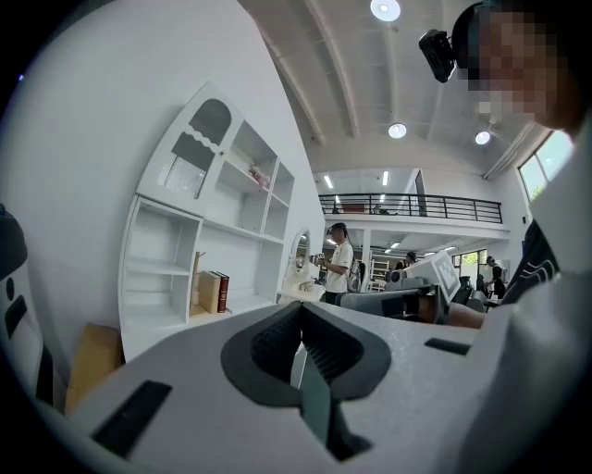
Query: Measure the straight-line distance from the surface at column 345, row 123 to the surface at column 305, row 196.
A. 4.56 m
B. 8.28 m
Result: A
Query: Say the depth of the surface at column 186, row 236.
A. 0.58 m
B. 0.11 m
C. 0.19 m
D. 0.33 m
Result: A
Query: closer to camera: the surface at column 353, row 152 or the surface at column 305, row 261?
A. the surface at column 353, row 152
B. the surface at column 305, row 261
Result: B
Query: how far away is the surface at column 345, row 123 from the camera in this shot
A. 4.30 m
B. 2.85 m
Result: A
Query: By what amount is the surface at column 305, row 196 deeper than the surface at column 267, row 163?
A. 0.58 m
B. 1.08 m
Result: B
Query: camera to the surface at column 217, row 128 distance pls
A. 0.12 m
B. 0.53 m
C. 0.05 m
D. 0.25 m
Result: B
